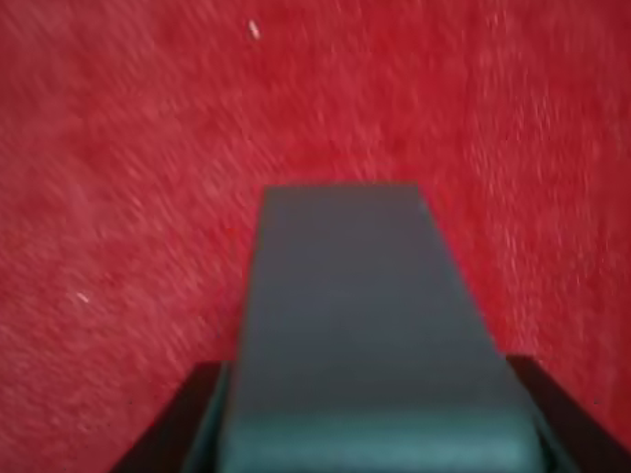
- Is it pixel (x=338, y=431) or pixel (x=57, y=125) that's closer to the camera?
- pixel (x=338, y=431)
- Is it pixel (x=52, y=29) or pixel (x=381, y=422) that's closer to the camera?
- pixel (x=381, y=422)
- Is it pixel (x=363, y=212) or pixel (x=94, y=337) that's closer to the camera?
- pixel (x=363, y=212)
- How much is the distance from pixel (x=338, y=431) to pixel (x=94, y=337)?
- around 0.190 metres
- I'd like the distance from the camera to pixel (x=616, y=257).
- around 0.270 metres
